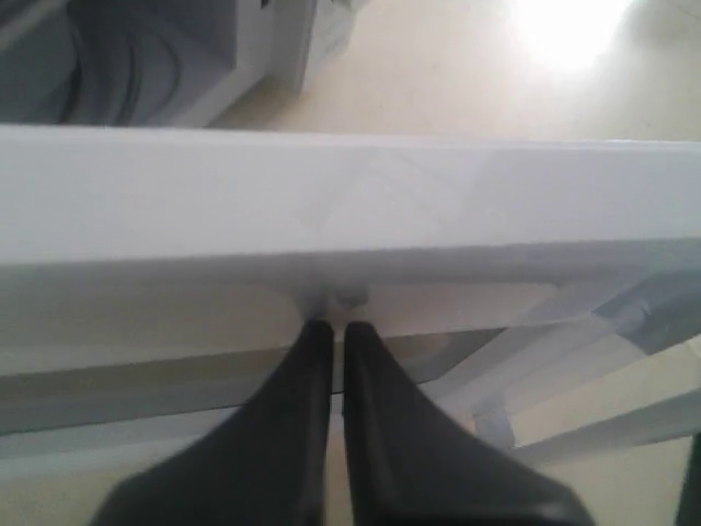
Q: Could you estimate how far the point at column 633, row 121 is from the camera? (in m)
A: ~0.501 m
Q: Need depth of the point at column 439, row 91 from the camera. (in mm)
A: ~479 mm
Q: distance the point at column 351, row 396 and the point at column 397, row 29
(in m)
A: ~0.475 m
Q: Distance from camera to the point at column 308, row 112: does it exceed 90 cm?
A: no
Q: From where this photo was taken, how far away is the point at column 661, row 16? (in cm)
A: ~59.6 cm
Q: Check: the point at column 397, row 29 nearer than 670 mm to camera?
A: yes
